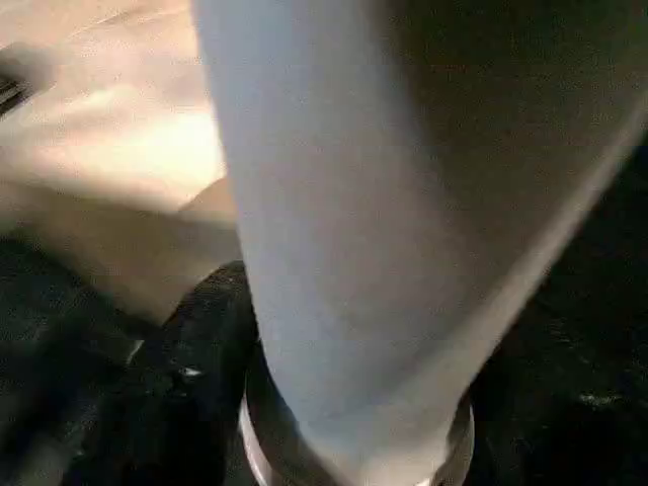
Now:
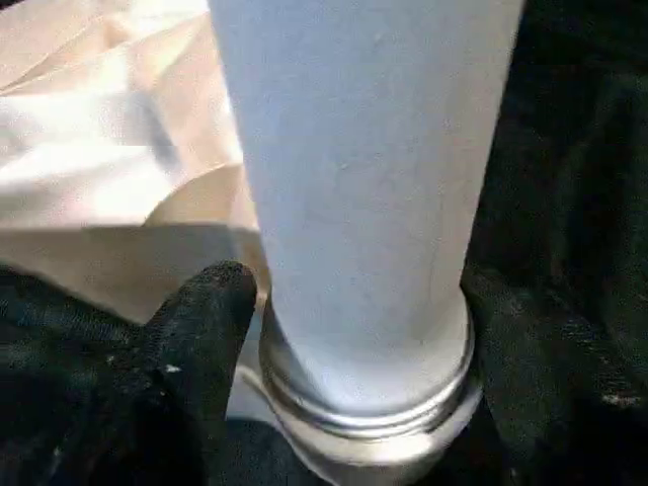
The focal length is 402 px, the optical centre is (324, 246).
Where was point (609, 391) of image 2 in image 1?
on the gripper
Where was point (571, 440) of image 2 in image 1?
on the gripper
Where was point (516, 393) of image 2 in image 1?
on the gripper
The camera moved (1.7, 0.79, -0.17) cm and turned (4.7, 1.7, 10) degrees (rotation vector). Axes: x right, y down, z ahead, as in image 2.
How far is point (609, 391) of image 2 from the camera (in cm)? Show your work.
Same point in image 1: it moves with the camera, so can't triangulate
Depth ~ 6.2 cm
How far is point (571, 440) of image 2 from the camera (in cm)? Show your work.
Same point in image 1: it moves with the camera, so can't triangulate
Depth ~ 6.3 cm
